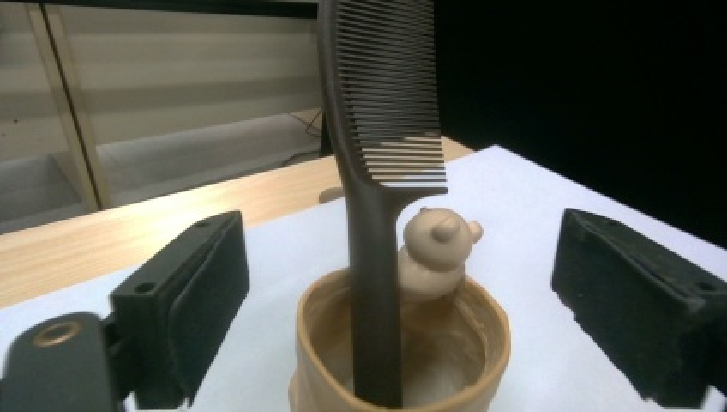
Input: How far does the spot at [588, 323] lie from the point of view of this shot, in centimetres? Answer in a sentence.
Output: Seen from the camera, the spot at [588, 323] lies at a depth of 8.2 cm.
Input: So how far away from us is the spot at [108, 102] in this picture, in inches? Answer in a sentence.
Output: In this image, the depth of the spot at [108, 102] is roughly 43.9 in.
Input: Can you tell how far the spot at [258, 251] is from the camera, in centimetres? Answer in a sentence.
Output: In this image, the depth of the spot at [258, 251] is roughly 25.7 cm.
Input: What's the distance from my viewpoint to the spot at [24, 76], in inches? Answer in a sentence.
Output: Relative to the camera, the spot at [24, 76] sits at a depth of 37.3 in.
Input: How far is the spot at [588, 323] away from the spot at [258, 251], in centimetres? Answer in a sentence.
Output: Going straight from the spot at [588, 323] to the spot at [258, 251] covers 21.4 cm.
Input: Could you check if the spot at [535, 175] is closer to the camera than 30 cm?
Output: No.
